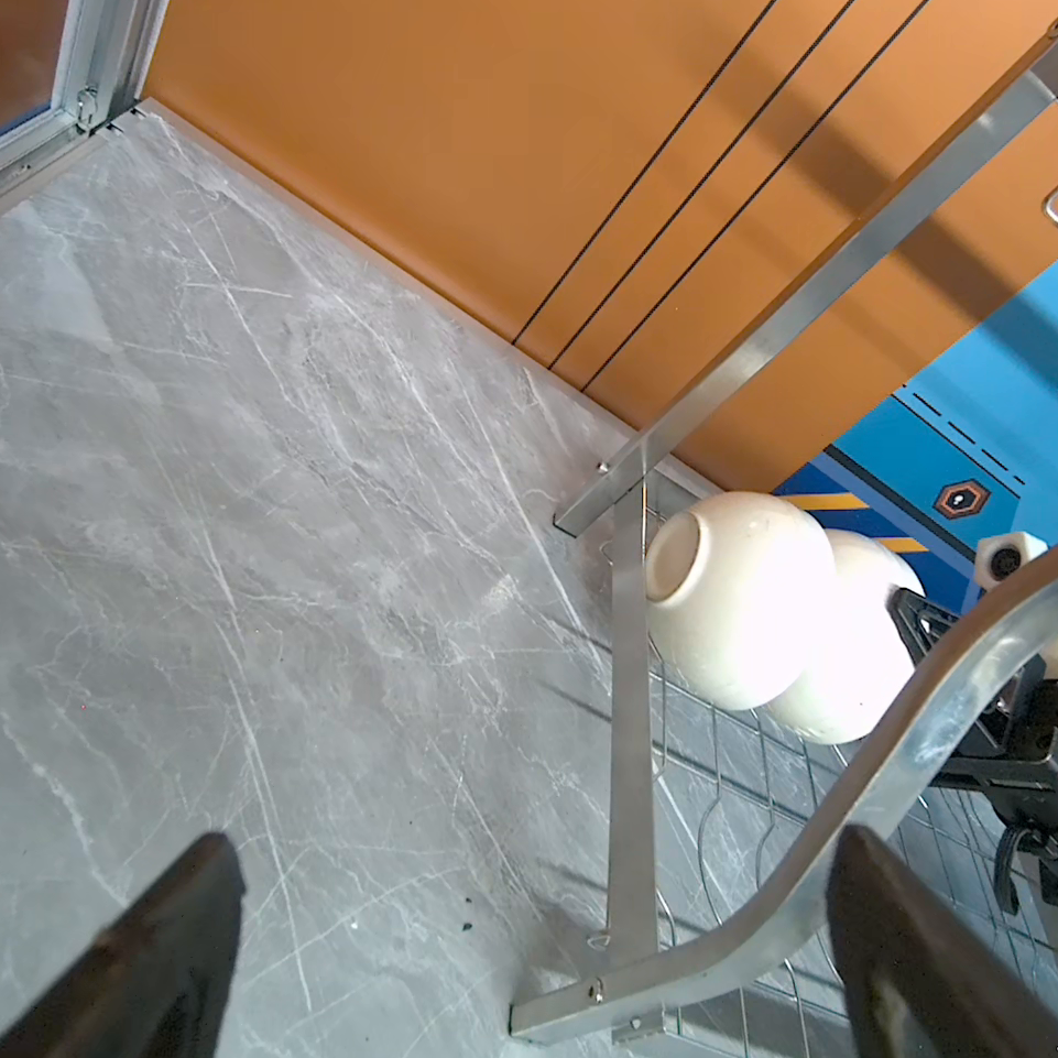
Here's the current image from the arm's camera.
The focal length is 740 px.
Query: Edge to edge, how wide is the cream-white bowl @ (735, 564) (inches)? Answer in a sentence.
Result: The real-world width of the cream-white bowl @ (735, 564) is close to 3.6in.
